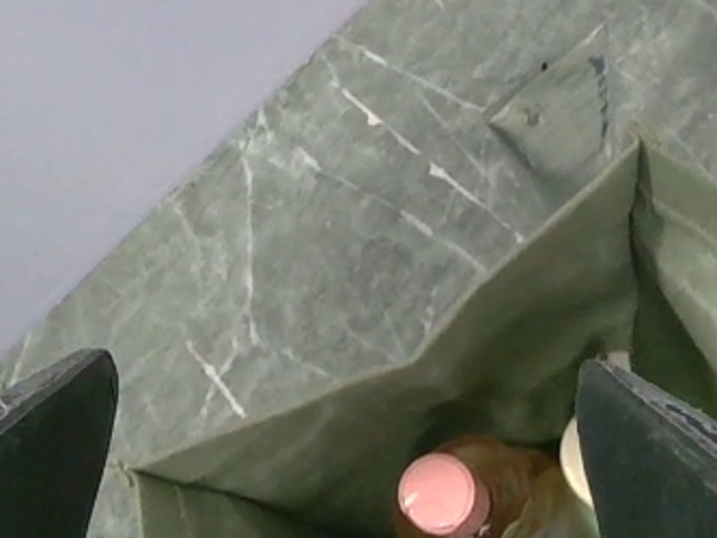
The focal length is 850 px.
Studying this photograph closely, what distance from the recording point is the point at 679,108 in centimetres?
57.6

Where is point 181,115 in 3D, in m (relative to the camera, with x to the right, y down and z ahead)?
(-0.137, -0.120, 0.655)

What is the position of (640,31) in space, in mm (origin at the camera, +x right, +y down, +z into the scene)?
(203, -172, 608)

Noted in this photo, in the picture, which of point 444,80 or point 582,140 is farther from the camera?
point 444,80

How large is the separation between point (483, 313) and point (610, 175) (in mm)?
62

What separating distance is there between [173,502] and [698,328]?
19.0cm

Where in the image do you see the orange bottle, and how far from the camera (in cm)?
[509, 521], 34.8 cm

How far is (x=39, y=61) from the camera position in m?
0.547

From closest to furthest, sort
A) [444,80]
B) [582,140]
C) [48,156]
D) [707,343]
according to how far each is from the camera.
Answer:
[707,343] < [582,140] < [48,156] < [444,80]

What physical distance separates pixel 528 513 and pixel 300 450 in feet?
0.355

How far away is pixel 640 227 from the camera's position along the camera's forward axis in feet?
0.959

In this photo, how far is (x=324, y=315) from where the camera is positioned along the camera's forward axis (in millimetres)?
607

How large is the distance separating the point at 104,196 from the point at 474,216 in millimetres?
288

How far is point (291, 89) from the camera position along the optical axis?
0.693 m

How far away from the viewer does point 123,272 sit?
0.680 metres

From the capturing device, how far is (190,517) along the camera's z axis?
0.939 feet

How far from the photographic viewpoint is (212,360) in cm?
62.3

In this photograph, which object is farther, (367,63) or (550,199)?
(367,63)
